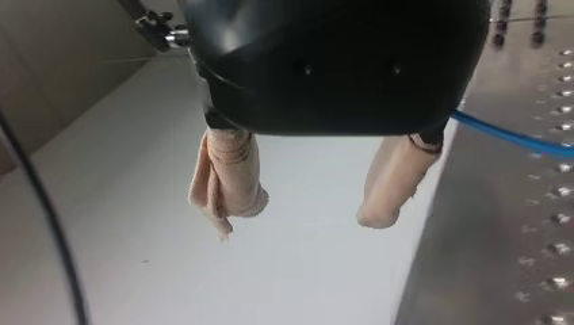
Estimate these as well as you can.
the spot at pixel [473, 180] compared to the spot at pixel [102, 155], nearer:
The spot at pixel [473, 180]
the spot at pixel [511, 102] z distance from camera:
11.6in
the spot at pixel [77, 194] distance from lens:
65.4in
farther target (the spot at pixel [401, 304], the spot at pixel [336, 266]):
The spot at pixel [336, 266]
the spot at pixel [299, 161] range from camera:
56.7in
